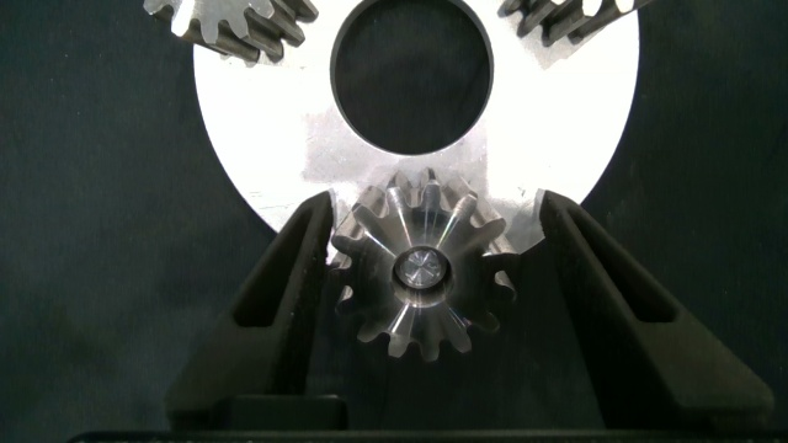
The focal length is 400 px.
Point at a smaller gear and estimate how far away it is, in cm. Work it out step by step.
Position in the image: (425, 256)
Opposite edges: (335, 272), (515, 258)
Span in the image = √((515 − 335)² + (272 − 258)²) = 181 px
True span ≈ 4.8 cm
Depth = focal length × true span / span in the image = 400 × 4.8 / 181 = 10.6 cm
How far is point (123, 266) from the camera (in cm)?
15.1
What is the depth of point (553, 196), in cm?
11.8
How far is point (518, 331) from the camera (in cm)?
14.9
